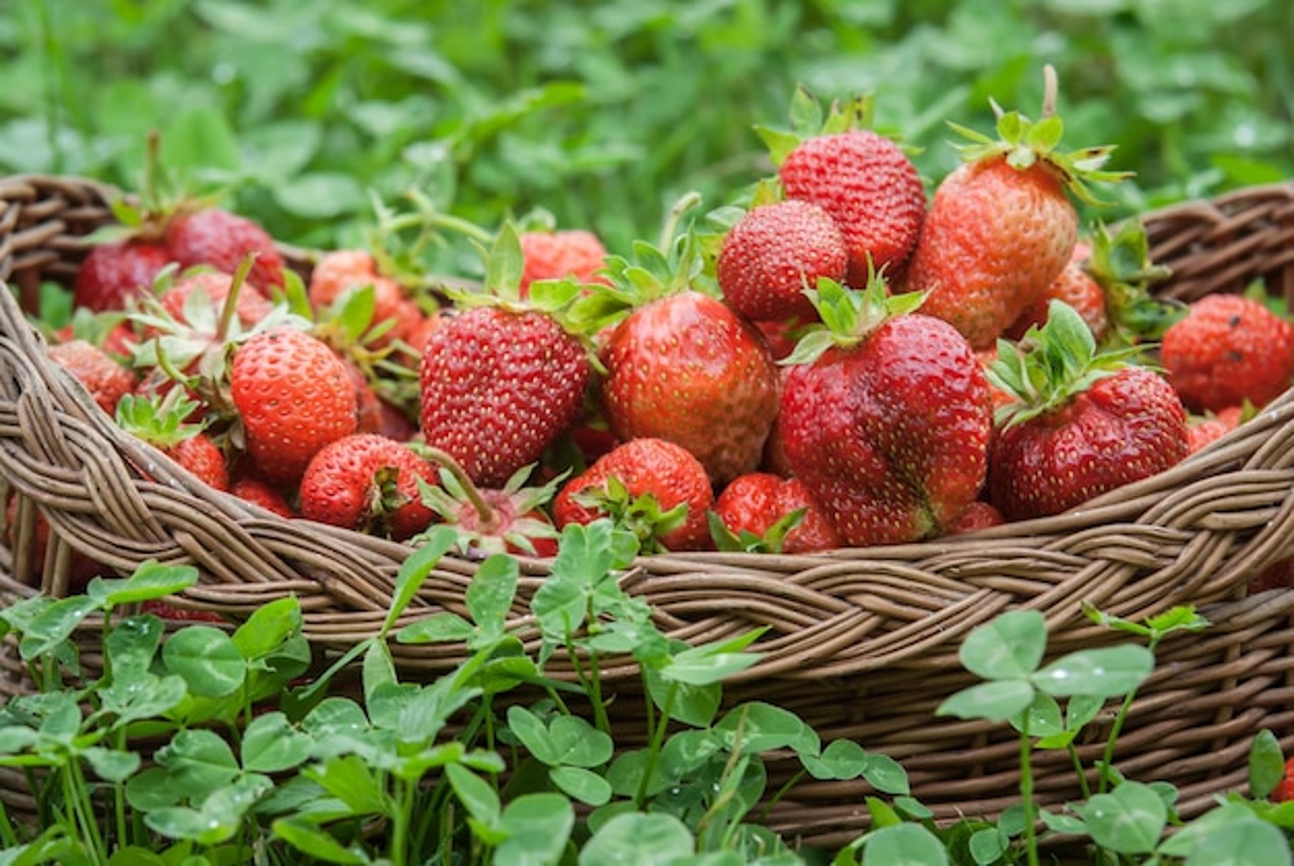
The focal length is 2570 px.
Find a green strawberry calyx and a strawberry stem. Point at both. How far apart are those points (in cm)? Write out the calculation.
Green strawberry calyx: at (1040, 145), depth ≈ 54.6 cm
Strawberry stem: at (464, 484), depth ≈ 50.6 cm
Difference across the image ≈ 13.9 cm
Depth difference = 54.6 - 50.6 = 4.0 cm
Straight-line distance = √(difference across the image² + depth difference²) = √(13.9² + 4.0²) = 14.5 cm
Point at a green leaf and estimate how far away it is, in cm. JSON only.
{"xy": [1096, 672], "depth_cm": 44.8}
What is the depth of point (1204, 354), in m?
0.608
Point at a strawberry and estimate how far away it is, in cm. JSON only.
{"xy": [1001, 224], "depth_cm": 54.2}
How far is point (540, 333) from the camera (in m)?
0.534
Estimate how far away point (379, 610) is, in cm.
48.7
